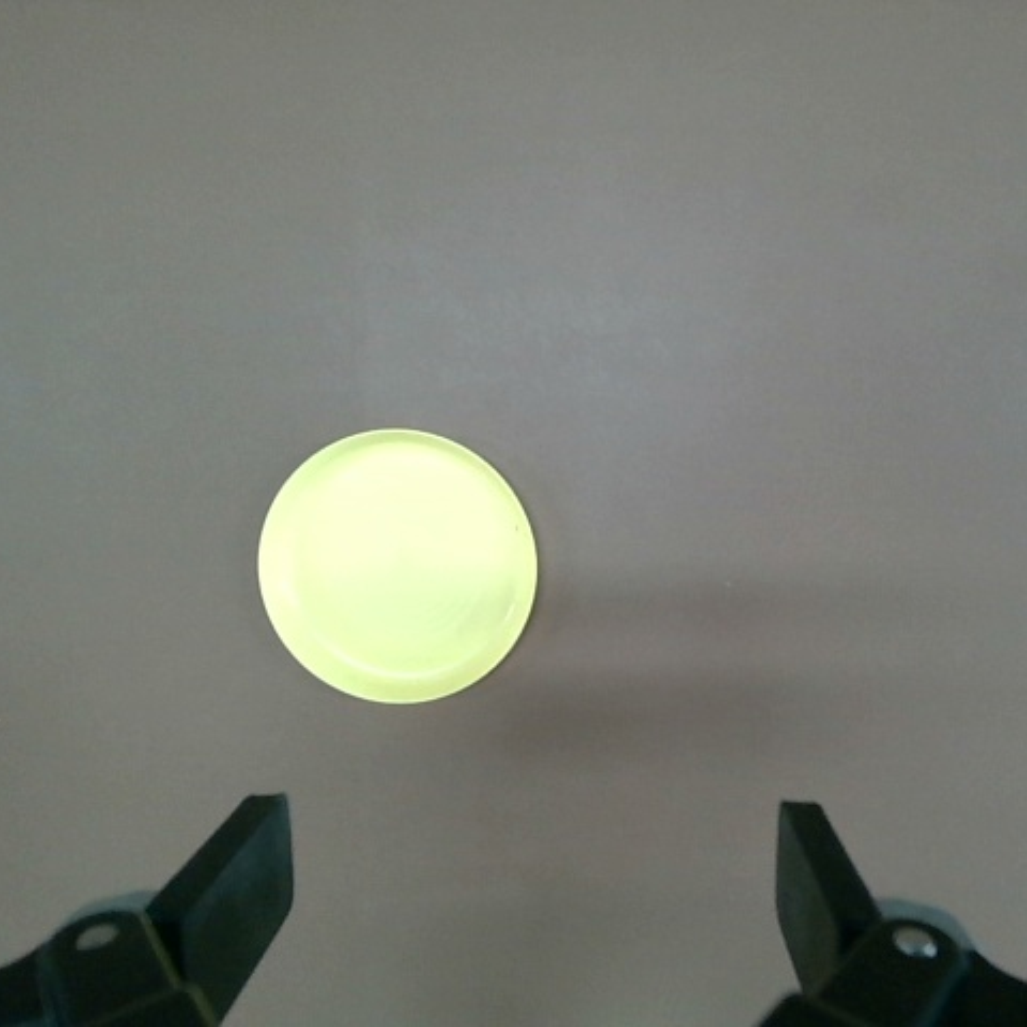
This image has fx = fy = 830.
The span of the yellow disc from edge to edge is 18.6 centimetres.
